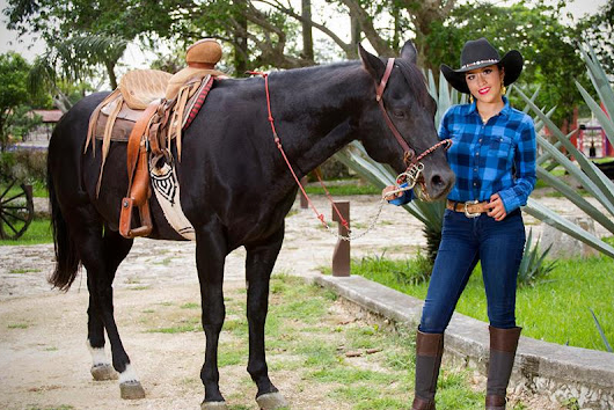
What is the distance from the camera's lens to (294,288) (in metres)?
7.46

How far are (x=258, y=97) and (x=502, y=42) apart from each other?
14.9 metres

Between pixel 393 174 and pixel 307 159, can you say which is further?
pixel 393 174

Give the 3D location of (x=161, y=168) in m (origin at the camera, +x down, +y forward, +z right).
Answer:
(-0.19, 4.12, -0.77)

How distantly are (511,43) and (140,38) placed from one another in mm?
8398

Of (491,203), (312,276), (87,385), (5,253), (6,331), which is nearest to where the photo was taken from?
(491,203)

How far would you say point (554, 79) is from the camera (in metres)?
19.6

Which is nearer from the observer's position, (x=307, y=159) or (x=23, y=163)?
(x=307, y=159)

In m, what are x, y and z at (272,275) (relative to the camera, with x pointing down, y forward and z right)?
(0.74, 8.17, -0.36)

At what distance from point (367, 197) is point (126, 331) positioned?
13664 mm

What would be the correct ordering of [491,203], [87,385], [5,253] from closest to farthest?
[491,203], [87,385], [5,253]

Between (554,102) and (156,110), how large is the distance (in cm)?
1668

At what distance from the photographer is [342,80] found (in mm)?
3675

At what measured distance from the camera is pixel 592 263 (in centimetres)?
793

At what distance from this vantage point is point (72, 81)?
61.4 ft

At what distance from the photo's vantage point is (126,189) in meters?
4.43

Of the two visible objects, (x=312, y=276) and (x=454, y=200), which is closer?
(x=454, y=200)

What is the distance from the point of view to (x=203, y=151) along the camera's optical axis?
396 cm

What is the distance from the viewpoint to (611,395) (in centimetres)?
345

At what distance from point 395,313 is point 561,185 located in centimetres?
170

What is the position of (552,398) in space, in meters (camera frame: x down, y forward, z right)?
(0.94, 3.75, 1.19)

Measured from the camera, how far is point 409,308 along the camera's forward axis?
5.34 metres

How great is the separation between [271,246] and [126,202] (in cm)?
83
